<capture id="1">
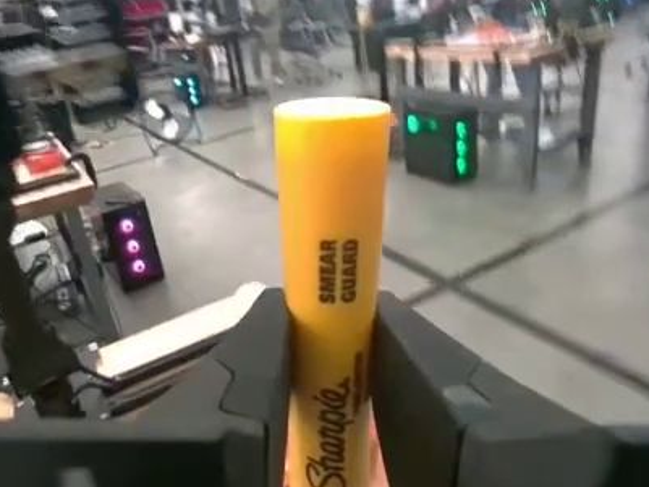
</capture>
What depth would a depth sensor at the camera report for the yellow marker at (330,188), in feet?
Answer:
0.3 feet
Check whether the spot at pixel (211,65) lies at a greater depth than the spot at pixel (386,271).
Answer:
yes
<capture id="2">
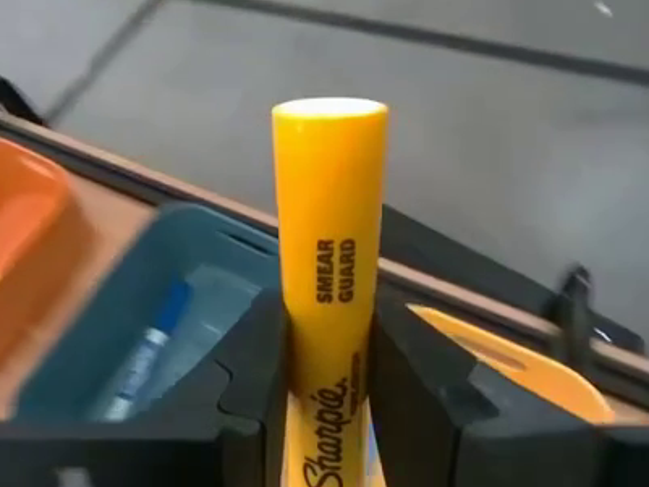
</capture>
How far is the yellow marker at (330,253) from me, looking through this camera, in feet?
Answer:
0.3 feet
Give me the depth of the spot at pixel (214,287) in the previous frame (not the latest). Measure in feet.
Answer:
9.2 feet
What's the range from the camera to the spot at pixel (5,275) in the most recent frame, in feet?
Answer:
1.3 feet
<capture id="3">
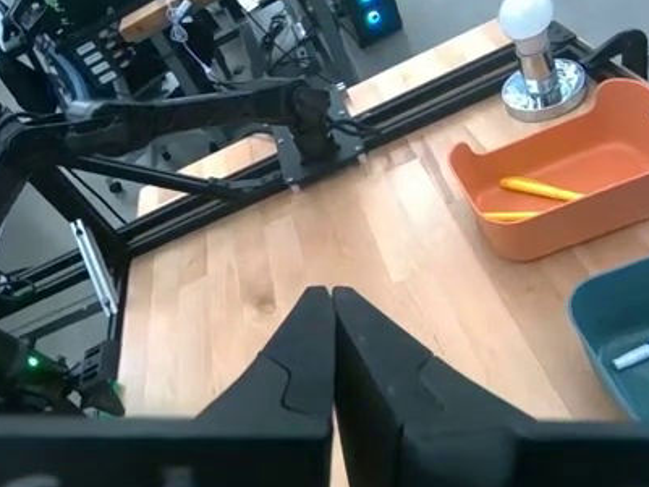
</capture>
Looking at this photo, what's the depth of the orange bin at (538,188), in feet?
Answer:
2.0 feet
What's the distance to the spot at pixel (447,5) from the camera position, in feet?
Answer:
9.4 feet
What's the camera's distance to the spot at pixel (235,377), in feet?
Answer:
2.0 feet
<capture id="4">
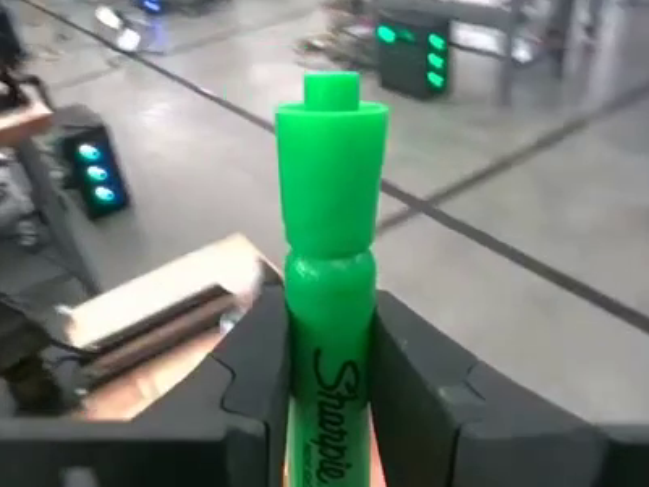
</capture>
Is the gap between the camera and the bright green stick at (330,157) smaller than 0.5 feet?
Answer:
yes
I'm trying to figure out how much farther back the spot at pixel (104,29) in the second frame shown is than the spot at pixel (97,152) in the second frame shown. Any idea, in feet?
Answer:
5.2 feet
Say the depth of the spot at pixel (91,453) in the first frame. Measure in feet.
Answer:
0.1 feet
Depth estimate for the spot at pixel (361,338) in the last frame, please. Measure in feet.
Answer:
0.3 feet
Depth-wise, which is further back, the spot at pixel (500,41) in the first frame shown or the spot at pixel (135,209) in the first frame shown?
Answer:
the spot at pixel (500,41) in the first frame shown
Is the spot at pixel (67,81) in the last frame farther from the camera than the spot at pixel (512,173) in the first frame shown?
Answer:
yes
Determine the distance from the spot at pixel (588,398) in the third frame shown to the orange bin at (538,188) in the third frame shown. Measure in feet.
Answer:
0.8 feet
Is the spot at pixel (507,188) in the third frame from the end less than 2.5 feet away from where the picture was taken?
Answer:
no
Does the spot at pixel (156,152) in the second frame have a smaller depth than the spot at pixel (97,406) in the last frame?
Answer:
no
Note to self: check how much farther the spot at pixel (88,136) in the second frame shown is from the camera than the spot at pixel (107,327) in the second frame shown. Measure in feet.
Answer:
4.6 feet
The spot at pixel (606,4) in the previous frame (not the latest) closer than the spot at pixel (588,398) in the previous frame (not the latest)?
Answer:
no
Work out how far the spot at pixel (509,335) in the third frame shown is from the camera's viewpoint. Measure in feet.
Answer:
1.7 feet
